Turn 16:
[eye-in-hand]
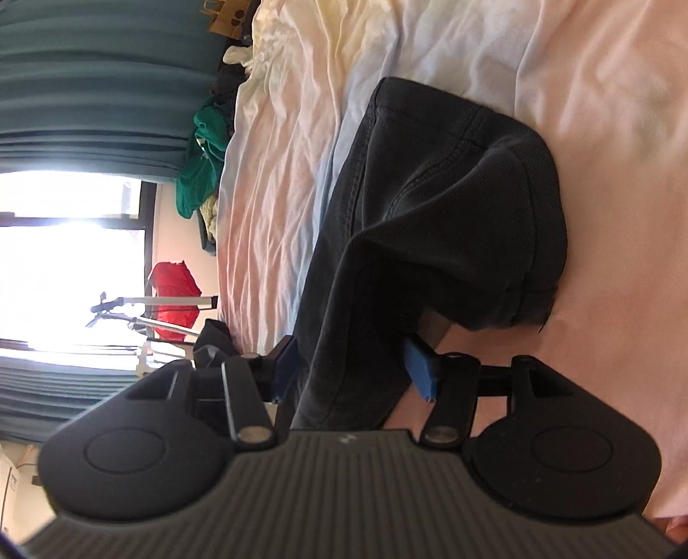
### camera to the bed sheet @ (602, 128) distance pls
4.1 inches.

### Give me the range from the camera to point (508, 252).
5.0 inches.

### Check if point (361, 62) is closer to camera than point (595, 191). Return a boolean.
False

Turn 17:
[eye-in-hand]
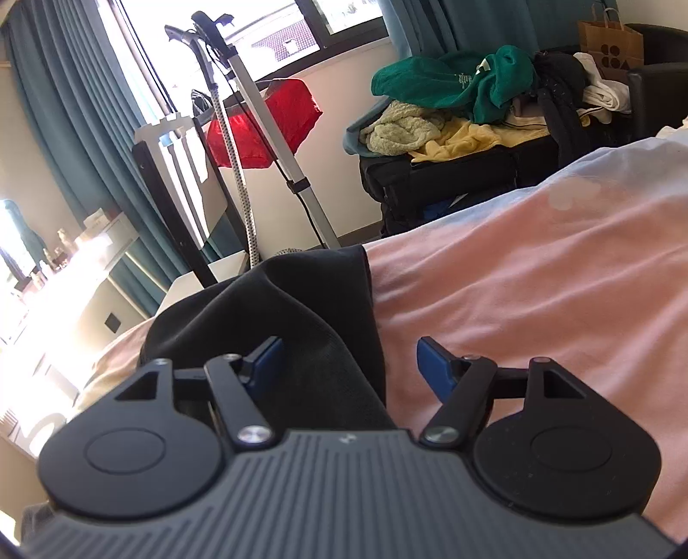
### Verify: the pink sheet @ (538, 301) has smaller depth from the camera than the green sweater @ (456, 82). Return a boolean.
True

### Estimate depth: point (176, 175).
27.7 inches.

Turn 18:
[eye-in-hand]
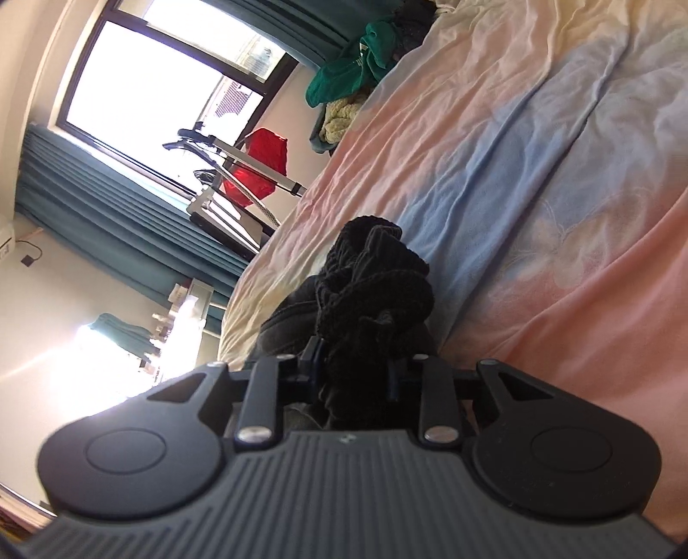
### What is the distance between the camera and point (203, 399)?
2.6 inches.

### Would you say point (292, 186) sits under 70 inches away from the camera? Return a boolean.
True

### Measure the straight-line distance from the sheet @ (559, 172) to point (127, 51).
92.9 inches.

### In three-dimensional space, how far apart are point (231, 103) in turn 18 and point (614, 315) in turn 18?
81.6 inches.

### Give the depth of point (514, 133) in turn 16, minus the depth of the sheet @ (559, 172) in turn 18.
-3.3 inches.

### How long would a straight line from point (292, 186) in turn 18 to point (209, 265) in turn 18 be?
41.5 inches.

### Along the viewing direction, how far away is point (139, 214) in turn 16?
60.7 inches.

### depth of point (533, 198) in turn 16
4.8 inches.

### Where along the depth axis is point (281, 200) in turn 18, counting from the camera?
69.5 inches.

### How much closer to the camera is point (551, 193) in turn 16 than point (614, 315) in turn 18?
0.8 inches.

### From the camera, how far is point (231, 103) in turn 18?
66.9 inches.

